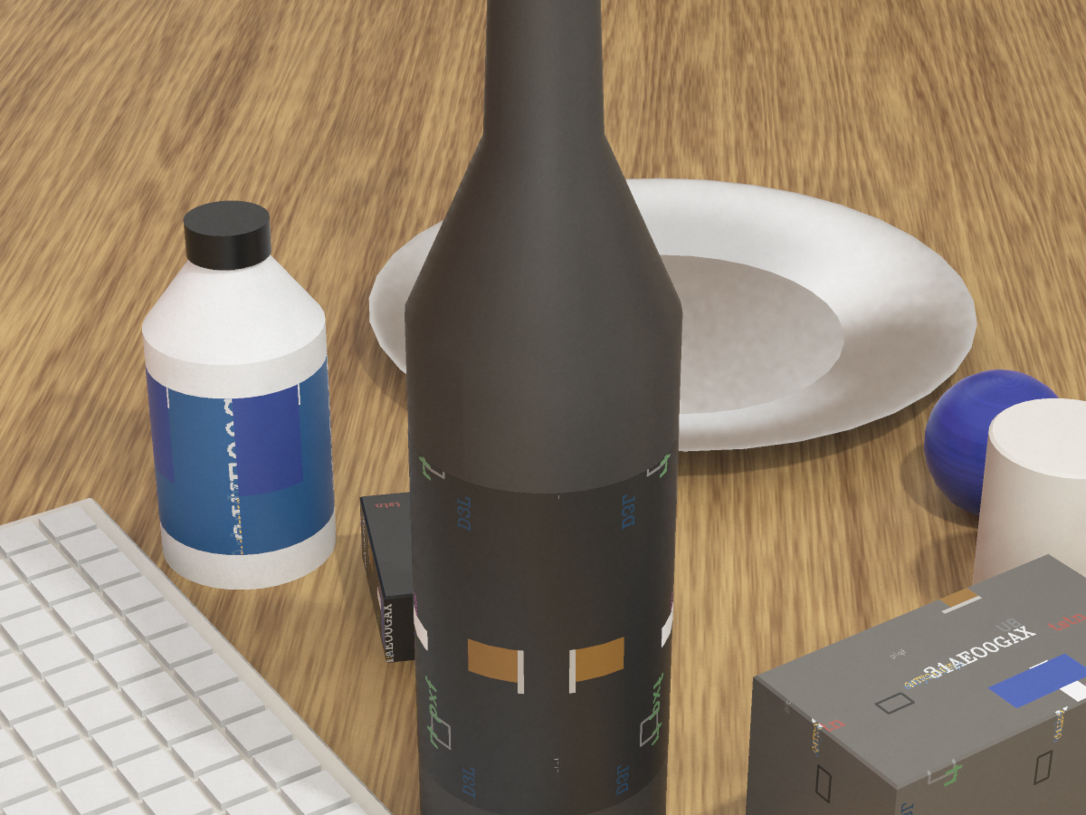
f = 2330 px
<question>Of the bottle at column 239, row 409 and pixel column 795, row 189, which is a longer way from the camera?</question>
<answer>Pixel column 795, row 189 sits farther back.</answer>
<question>Work out how far pixel column 199, row 755 is from the camera's viewpoint.</question>
<answer>It's about 737 mm away.</answer>
<question>So how far away from us is pixel column 697, row 450 in this picture?</question>
<answer>Estimated at 901 mm.</answer>
<question>What's the camera's distance to pixel column 210, row 704?</question>
<answer>It's about 761 mm away.</answer>
<question>What's the distance from my viewpoint to pixel column 137, row 602?</question>
<answer>It's about 812 mm away.</answer>
<question>Say the depth of pixel column 303, row 775.</question>
<answer>Its depth is about 731 mm.</answer>
<question>How far away does pixel column 227, row 308 sit from the point where this was shot?</question>
<answer>About 807 mm from the camera.</answer>
